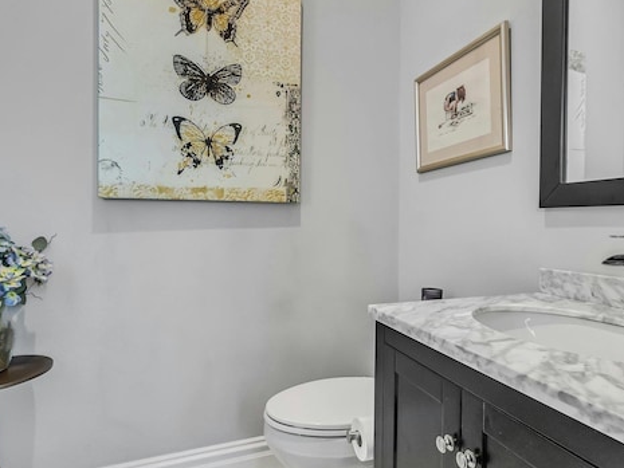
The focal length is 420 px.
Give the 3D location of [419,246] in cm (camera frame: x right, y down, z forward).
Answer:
(45, 5, 173)

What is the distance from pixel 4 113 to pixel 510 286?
168cm

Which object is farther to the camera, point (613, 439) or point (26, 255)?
point (26, 255)

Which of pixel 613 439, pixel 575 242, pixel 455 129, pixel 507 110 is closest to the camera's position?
pixel 613 439

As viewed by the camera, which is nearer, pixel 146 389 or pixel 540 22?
pixel 540 22

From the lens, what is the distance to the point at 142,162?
149 centimetres

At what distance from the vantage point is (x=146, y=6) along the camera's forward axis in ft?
4.86

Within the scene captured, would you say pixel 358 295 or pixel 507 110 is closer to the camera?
pixel 507 110

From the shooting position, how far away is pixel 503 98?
4.05ft

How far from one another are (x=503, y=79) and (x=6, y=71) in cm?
157

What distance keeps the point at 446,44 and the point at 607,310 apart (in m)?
1.10

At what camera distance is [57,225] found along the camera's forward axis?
57.2 inches

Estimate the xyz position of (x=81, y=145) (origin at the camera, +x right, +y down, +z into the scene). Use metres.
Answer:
(-0.79, -0.30, 1.47)

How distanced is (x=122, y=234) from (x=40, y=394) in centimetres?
59

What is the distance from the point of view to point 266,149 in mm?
1629

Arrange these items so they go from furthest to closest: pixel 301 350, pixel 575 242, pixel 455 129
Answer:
pixel 301 350 → pixel 455 129 → pixel 575 242

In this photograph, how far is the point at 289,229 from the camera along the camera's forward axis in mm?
1713

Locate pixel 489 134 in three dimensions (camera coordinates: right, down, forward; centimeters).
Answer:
(57, -32, 130)

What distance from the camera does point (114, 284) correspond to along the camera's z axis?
1.52 meters

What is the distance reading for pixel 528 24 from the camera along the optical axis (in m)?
1.17

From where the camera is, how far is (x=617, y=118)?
934 millimetres

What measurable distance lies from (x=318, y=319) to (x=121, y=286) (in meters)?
0.77

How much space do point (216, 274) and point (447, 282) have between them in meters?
0.87
